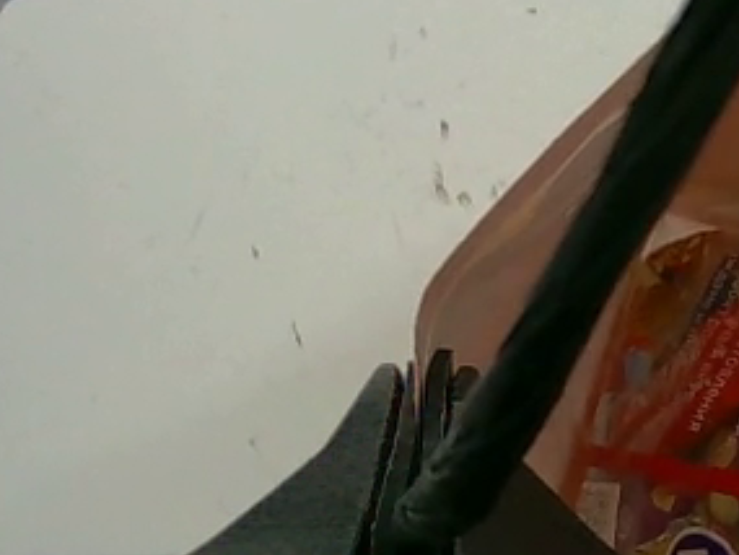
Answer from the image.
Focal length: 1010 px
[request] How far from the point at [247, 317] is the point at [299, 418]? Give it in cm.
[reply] 5.8 centimetres
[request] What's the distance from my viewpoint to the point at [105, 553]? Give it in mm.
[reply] 471 millimetres
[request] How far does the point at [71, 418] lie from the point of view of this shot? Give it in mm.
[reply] 501 millimetres
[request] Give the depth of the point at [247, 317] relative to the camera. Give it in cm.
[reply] 48.2 centimetres
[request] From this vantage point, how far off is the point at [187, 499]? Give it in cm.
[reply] 46.3 centimetres
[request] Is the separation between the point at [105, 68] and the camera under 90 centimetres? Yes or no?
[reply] Yes
